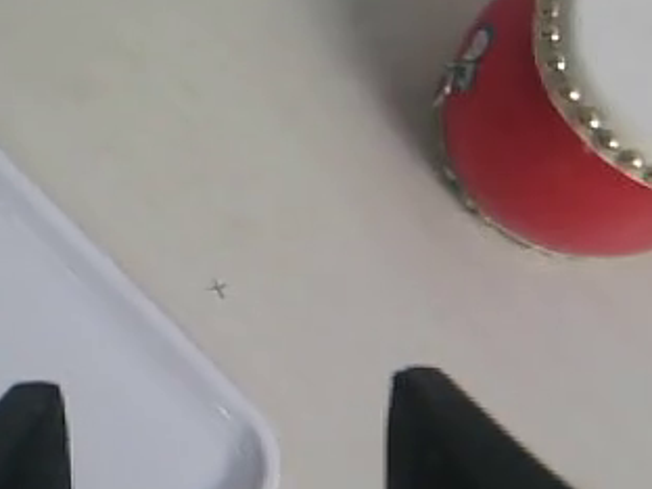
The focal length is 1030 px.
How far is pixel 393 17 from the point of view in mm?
529

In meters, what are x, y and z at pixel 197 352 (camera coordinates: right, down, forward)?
(-0.053, 0.045, 0.429)

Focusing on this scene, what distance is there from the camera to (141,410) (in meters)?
0.419

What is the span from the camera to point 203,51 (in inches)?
19.01

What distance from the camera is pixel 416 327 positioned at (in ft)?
1.567

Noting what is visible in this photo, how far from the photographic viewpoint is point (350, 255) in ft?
1.566

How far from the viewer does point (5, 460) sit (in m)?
0.095

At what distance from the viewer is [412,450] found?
10.8 cm

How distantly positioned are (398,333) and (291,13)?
0.165 meters

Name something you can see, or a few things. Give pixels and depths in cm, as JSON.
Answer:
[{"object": "red drum", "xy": [621, 103], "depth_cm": 42.2}]

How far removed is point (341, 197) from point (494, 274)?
3.19 inches

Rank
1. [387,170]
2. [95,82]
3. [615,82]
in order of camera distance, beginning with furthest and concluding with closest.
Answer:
[387,170] > [95,82] > [615,82]

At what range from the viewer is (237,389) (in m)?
0.437

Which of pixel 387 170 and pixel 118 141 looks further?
pixel 387 170

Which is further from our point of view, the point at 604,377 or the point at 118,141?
the point at 604,377

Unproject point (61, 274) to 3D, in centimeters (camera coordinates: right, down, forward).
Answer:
(-11.0, 1.3, 42.3)

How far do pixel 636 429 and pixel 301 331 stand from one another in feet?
0.537
